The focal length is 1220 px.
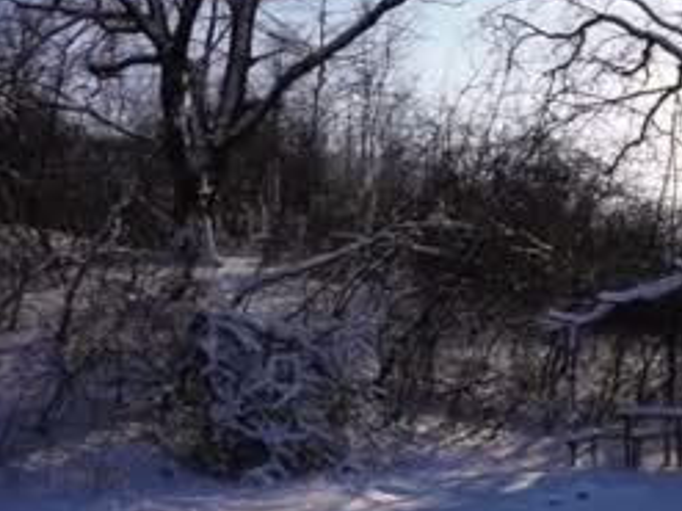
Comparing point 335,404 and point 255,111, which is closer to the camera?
point 335,404

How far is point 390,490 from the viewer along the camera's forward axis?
12.2 m

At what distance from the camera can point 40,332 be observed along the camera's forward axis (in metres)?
14.3

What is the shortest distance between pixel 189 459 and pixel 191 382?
2.67ft

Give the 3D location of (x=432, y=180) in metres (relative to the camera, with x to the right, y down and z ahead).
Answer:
(1.53, -1.25, 20.55)

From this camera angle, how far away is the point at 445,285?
1830cm

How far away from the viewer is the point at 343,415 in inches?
540

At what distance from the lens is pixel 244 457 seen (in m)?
12.9

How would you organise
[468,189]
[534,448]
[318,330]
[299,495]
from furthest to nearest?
[468,189], [534,448], [318,330], [299,495]

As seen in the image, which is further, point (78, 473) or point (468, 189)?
point (468, 189)

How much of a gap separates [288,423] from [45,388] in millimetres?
2508

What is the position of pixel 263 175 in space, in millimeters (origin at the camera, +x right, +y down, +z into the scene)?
(-1571, -1671, 26068)

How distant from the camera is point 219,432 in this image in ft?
42.0

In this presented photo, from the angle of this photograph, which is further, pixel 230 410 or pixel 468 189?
pixel 468 189

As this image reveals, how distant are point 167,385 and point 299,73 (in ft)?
20.3

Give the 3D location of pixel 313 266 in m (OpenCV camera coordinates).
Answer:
(-0.32, 0.14, 15.30)

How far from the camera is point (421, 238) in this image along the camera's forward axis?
60.2ft

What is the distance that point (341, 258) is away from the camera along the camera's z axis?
16.2 m

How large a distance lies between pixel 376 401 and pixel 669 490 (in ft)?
12.5

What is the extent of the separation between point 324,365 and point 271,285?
2539mm

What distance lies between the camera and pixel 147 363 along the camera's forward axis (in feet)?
44.6

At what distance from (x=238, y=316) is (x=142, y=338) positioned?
3.56 feet

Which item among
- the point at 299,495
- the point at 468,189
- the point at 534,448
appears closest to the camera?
the point at 299,495
